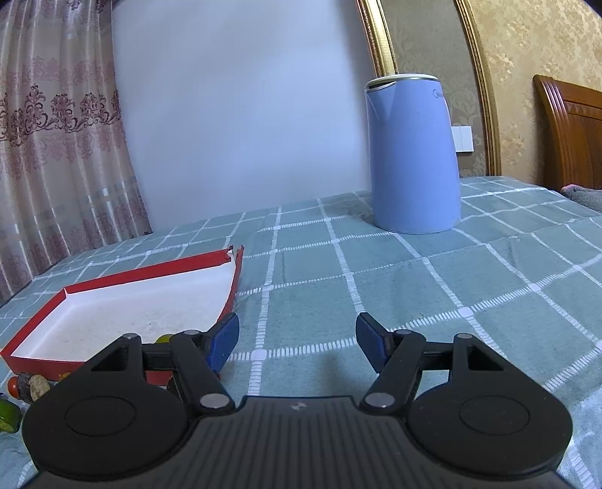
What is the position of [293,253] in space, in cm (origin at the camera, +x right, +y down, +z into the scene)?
(-0.5, 0.4, 38.6)

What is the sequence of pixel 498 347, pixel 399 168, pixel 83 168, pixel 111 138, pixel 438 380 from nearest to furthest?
pixel 438 380
pixel 498 347
pixel 399 168
pixel 83 168
pixel 111 138

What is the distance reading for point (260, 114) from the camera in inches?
39.60

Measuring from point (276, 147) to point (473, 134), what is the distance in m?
0.734

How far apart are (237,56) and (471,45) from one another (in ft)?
2.893

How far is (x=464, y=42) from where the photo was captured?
62.0cm

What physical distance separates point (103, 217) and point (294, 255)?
1.212 m

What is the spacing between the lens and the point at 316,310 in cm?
25.7

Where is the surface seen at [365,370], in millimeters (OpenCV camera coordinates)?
(47, 83, 179)

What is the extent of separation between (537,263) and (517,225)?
12.4cm

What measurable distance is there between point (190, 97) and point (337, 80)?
0.629 meters

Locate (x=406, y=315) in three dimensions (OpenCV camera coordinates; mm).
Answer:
(93, 55, 223)

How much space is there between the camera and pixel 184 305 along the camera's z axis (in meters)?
0.303

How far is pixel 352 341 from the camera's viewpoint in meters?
0.209

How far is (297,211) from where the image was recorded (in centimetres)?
58.1

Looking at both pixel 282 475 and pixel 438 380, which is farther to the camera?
pixel 438 380

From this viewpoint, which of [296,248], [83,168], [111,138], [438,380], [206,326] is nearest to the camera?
[438,380]

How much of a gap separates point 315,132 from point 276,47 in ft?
1.275

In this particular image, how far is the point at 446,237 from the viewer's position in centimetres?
34.4

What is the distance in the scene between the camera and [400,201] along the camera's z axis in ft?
1.217

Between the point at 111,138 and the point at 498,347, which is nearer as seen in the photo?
the point at 498,347

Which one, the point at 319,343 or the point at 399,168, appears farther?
the point at 399,168

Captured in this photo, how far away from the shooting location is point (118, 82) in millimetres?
1049
